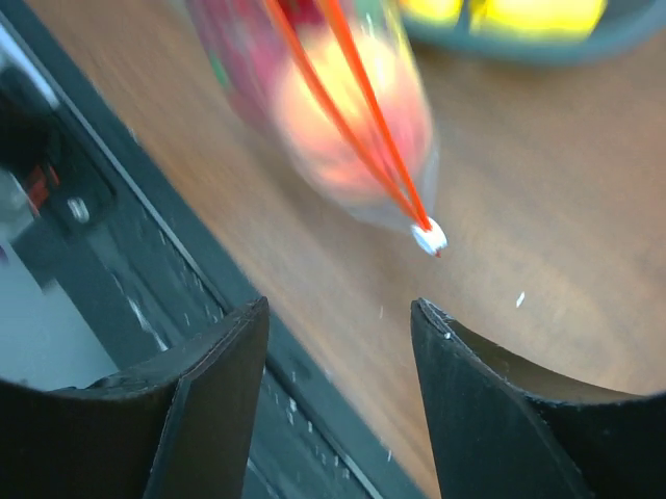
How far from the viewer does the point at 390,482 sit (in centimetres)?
33.2

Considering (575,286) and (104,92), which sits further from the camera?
(104,92)

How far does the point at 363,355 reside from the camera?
1.123ft

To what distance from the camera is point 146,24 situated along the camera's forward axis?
399 mm

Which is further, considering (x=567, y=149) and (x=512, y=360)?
(x=567, y=149)

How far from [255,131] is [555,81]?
0.26 meters

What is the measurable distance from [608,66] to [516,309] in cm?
21.0

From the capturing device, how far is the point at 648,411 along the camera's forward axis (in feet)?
0.13

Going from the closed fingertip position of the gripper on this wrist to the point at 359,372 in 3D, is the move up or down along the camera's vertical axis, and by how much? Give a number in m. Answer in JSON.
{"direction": "down", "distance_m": 0.080}

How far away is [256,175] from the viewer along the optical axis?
1.210ft

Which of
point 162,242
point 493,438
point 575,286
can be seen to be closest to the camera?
point 493,438

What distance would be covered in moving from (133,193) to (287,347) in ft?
0.68

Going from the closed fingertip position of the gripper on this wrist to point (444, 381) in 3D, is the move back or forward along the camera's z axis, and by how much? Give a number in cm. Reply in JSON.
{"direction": "back", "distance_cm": 5.0}

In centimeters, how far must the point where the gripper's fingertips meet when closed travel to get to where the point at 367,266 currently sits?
19.9

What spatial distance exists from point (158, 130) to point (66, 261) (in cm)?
15.3

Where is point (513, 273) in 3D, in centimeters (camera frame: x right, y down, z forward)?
(13.8, 1.4, 32.7)

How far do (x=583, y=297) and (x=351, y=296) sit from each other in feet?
0.60

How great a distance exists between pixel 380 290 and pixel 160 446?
0.944 ft

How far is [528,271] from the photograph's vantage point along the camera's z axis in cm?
32.6

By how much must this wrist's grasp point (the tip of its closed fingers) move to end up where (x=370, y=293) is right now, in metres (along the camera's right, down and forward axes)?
(0.026, 0.014, 0.195)

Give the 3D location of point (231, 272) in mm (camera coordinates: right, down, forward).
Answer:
(-98, 15, 367)

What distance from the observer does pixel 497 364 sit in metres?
0.08

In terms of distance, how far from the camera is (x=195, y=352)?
0.302 ft

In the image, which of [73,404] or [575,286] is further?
[575,286]

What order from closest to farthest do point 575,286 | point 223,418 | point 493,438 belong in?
point 493,438
point 223,418
point 575,286

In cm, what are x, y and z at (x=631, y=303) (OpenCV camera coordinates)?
(22.3, 3.6, 31.2)

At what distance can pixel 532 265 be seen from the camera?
0.33 metres
